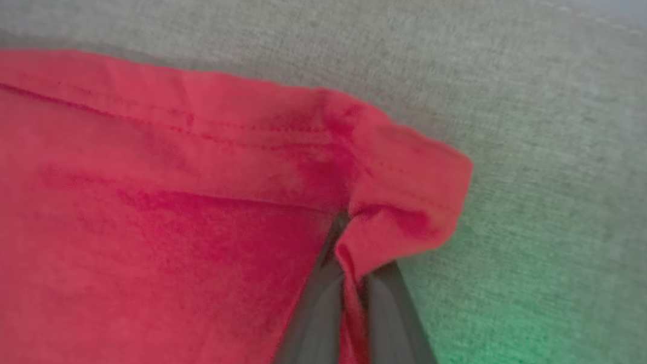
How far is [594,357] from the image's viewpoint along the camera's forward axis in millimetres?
80

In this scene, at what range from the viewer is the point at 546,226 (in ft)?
0.266

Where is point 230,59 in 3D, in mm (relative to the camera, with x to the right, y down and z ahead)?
(-29, -39, 94)

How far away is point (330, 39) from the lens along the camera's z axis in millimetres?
94

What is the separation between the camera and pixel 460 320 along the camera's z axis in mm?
85

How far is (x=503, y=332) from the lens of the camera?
0.275ft

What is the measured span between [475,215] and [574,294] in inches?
1.48

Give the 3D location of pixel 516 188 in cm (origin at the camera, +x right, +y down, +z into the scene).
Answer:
(5.6, 0.2, 8.2)

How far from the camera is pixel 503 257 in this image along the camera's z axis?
83mm

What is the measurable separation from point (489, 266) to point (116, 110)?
12.4 cm

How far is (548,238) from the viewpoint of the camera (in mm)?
80

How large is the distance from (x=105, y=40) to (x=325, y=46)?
7.4 centimetres

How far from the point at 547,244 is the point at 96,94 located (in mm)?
146

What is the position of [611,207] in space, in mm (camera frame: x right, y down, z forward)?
(85, 8, 81)

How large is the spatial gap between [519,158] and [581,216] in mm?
24

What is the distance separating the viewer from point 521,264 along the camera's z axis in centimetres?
8.3

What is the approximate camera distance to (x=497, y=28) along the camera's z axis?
3.47 inches

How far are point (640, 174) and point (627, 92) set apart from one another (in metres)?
0.026
